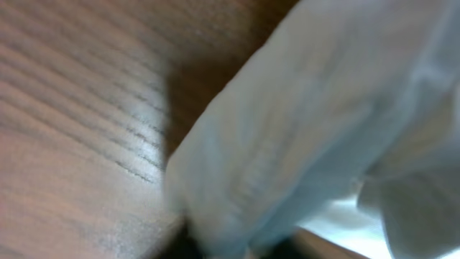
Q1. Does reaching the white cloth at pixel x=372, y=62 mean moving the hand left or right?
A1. Compared with the jaws, the white cloth at pixel x=372, y=62 is off to the right.

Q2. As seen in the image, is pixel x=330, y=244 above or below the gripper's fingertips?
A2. Pixel x=330, y=244 appears below the gripper's fingertips in the image.

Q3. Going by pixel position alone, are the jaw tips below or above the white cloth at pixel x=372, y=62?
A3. In the picture, the jaw tips are below the white cloth at pixel x=372, y=62.

